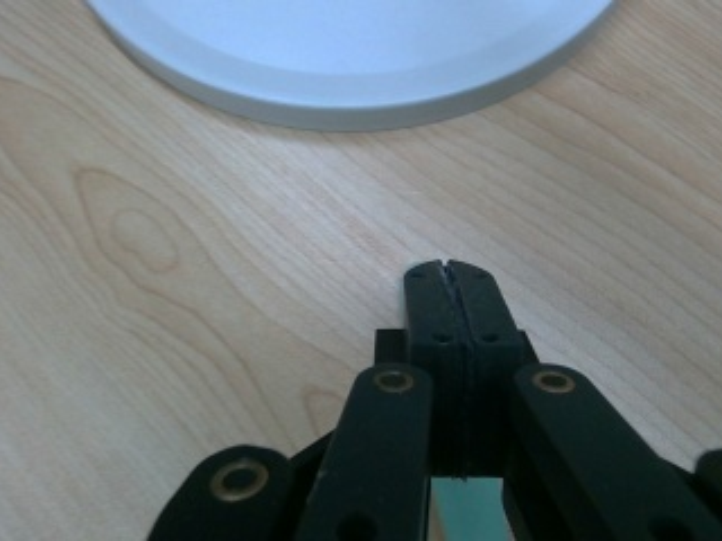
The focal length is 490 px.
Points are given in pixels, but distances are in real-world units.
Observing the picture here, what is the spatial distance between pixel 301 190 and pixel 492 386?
0.304 ft

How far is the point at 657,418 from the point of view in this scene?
4.83 inches

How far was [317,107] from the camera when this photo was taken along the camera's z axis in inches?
5.73

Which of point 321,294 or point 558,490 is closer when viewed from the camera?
point 558,490

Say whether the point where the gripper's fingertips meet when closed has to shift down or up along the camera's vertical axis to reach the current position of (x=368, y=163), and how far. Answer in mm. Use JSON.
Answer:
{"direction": "up", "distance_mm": 39}

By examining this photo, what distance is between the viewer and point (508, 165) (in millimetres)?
144

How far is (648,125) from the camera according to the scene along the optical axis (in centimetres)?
14.4

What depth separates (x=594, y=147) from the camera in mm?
143

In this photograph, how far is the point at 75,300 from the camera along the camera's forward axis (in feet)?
0.484

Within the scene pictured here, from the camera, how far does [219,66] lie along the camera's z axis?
15.2cm

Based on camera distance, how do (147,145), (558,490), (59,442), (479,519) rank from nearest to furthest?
(558,490), (479,519), (59,442), (147,145)

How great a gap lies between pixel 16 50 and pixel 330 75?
108mm

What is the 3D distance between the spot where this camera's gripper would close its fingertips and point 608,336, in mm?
54

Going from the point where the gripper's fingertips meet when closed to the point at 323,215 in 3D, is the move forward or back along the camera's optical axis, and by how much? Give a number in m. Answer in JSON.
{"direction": "forward", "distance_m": 0.035}

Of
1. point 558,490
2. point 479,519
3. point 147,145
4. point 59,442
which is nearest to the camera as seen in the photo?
point 558,490

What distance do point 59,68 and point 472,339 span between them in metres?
0.167

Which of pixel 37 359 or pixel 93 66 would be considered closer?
pixel 37 359

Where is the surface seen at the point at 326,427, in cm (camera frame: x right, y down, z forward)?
(-0.9, 4.2, 13.1)

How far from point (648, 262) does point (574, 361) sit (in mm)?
37

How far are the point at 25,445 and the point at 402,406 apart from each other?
12.2cm

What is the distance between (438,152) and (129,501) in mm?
128

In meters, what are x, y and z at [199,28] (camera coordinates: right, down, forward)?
(-0.049, -0.075, 0.154)

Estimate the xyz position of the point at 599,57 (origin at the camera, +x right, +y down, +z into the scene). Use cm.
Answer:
(7.7, -6.9, 15.1)

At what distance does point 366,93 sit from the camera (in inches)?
5.69

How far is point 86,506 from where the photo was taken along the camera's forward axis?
5.21 inches

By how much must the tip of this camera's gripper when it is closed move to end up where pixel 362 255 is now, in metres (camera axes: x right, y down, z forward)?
(-0.018, -0.011, 0.031)

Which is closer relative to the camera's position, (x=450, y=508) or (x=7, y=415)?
(x=450, y=508)
